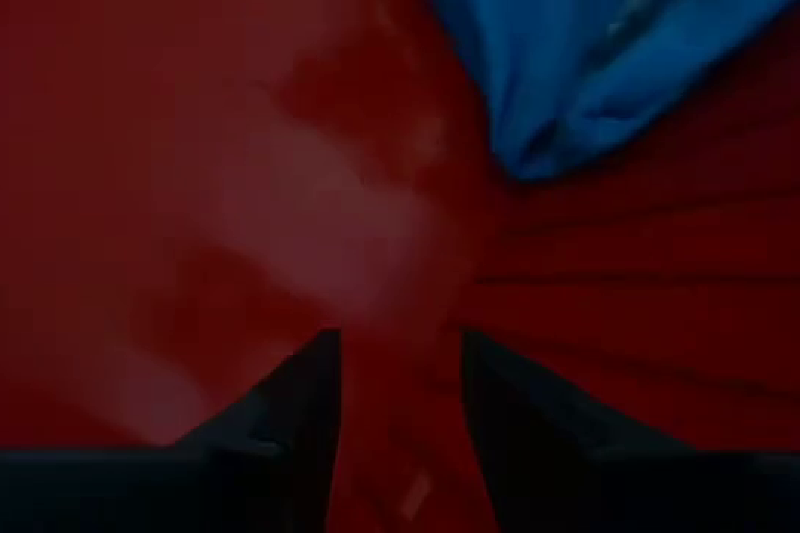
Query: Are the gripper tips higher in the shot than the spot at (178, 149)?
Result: No
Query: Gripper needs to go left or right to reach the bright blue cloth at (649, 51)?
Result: Right
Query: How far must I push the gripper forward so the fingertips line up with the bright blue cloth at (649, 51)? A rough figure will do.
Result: About 9 centimeters
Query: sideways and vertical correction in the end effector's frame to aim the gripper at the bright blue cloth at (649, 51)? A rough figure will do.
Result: 9 centimeters to the right; 7 centimeters up
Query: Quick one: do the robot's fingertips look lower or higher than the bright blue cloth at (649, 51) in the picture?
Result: Lower
